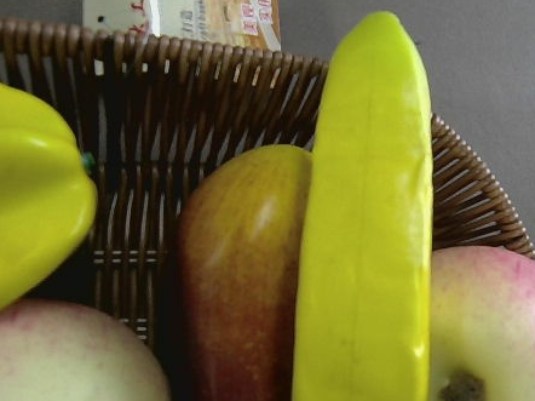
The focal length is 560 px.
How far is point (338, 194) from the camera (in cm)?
14.0
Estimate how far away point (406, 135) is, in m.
0.143
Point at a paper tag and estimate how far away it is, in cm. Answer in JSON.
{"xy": [184, 3], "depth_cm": 20.7}
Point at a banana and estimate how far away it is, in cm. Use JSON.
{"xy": [364, 292], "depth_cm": 13.0}
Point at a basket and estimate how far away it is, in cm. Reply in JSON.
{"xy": [184, 86], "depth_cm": 17.7}
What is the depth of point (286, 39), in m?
0.228
